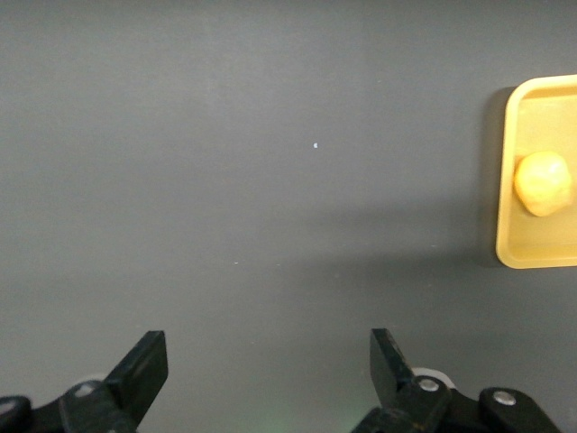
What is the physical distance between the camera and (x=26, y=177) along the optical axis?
0.533 meters

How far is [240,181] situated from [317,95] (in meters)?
0.167

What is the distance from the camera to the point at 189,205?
1.754ft

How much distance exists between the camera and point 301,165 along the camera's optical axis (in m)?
0.513

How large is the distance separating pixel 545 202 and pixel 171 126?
20.76 inches

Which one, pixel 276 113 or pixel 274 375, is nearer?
pixel 276 113

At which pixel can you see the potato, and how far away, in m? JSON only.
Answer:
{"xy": [542, 182], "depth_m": 0.456}

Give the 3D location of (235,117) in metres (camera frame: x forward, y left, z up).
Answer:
(0.500, 0.080, 0.147)

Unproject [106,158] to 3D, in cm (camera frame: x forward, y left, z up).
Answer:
(52.2, 27.7, 9.3)

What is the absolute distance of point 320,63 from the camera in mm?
478

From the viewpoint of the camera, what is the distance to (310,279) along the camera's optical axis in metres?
0.557

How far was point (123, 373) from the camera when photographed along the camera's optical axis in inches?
4.56

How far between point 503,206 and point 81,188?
0.625 m

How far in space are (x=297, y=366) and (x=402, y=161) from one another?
14.91 inches

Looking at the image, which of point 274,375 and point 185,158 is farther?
point 274,375

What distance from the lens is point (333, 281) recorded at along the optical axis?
557mm

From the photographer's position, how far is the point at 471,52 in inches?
18.40

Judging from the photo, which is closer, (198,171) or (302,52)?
(302,52)
